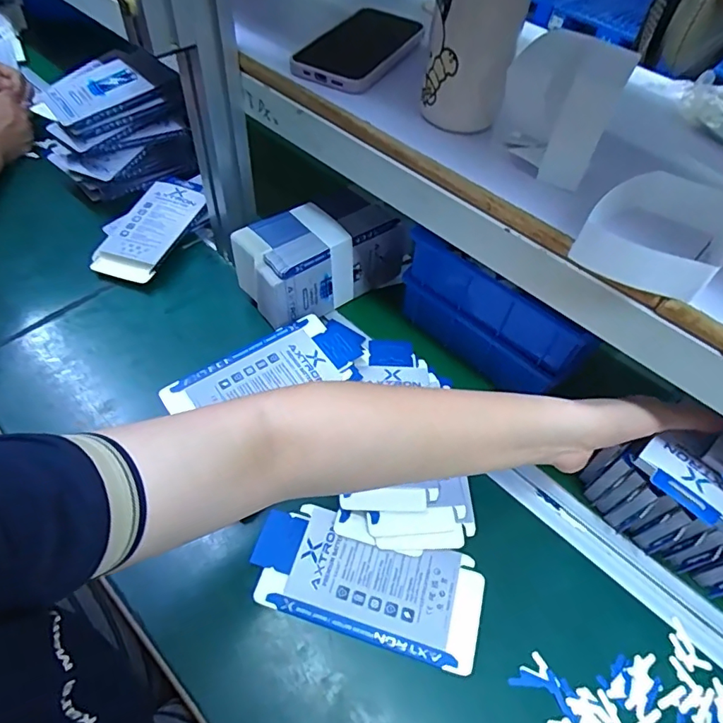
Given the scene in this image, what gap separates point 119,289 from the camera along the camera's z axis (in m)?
0.586

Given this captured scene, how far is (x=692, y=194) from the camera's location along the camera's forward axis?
0.329 metres

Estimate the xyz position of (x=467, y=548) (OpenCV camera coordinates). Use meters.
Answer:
(0.091, 0.161, 0.432)

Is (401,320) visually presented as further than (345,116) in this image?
Yes

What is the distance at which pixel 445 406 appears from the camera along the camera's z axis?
357mm

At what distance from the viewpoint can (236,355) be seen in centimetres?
50.3

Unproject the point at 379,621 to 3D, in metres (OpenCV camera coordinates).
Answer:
(0.014, 0.205, 0.397)

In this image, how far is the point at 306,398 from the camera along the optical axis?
0.336 m

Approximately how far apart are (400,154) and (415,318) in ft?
0.737

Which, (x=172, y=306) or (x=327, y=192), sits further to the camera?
(x=327, y=192)

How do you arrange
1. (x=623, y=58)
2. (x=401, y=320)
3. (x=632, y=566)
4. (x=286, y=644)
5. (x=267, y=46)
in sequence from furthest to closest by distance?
(x=401, y=320), (x=267, y=46), (x=632, y=566), (x=286, y=644), (x=623, y=58)

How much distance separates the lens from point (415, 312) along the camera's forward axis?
0.572m

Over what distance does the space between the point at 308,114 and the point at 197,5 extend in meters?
0.121

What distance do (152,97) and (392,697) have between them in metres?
0.693

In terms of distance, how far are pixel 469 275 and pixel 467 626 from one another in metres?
0.303

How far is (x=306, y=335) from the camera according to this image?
0.527 metres

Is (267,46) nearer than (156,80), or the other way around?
(267,46)

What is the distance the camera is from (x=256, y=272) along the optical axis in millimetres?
523

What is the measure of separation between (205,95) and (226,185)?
0.129 metres

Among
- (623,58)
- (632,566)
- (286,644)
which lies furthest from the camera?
(632,566)

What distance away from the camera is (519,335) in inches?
19.00

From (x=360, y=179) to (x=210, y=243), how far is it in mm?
277

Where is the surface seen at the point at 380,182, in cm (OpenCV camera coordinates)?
(1.7, -15.5, 43.7)
